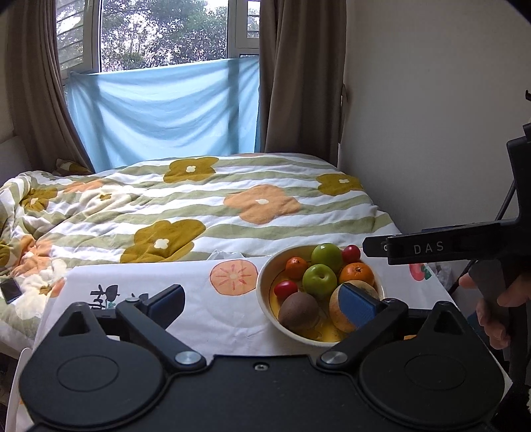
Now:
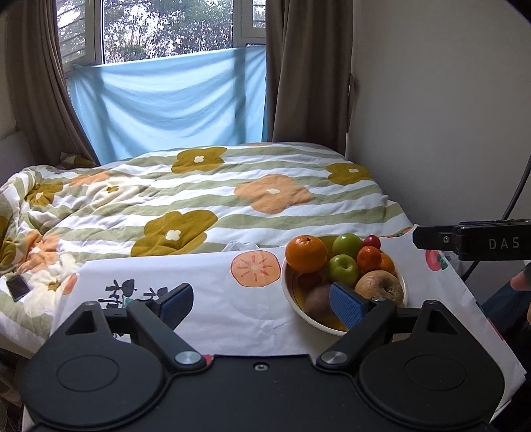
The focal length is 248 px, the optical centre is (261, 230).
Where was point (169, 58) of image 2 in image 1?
[164, 67]
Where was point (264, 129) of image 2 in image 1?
[256, 140]
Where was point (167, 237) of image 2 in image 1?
[155, 245]
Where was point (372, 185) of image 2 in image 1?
[362, 195]
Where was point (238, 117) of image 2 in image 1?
[231, 128]
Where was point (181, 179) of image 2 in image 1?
[173, 189]
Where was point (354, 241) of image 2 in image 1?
[333, 251]
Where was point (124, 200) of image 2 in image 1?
[116, 208]
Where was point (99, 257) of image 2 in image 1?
[89, 263]
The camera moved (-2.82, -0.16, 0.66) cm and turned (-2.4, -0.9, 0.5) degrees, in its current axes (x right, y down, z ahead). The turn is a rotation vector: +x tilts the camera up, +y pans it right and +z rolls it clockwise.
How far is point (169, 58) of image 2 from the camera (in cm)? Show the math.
Same point in image 1: (164, 67)
Lens distortion: too large to triangulate
Estimated depth ≈ 116.0 cm
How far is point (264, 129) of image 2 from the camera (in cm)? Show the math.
Same point in image 1: (256, 140)
Lens distortion: too large to triangulate
Estimated depth ≈ 154.3 cm
